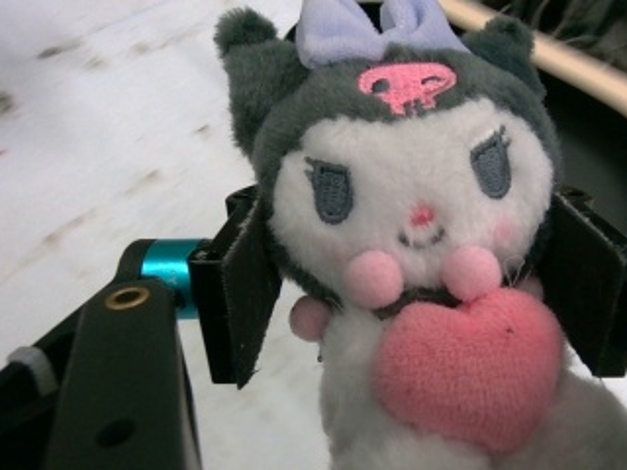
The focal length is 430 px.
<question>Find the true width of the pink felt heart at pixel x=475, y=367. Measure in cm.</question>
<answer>3.1 centimetres</answer>
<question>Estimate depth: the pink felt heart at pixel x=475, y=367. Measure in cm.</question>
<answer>7.0 centimetres</answer>
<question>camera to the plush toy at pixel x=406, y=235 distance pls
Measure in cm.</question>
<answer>8.2 centimetres</answer>
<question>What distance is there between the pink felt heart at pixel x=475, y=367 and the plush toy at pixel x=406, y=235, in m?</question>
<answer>0.027 metres</answer>
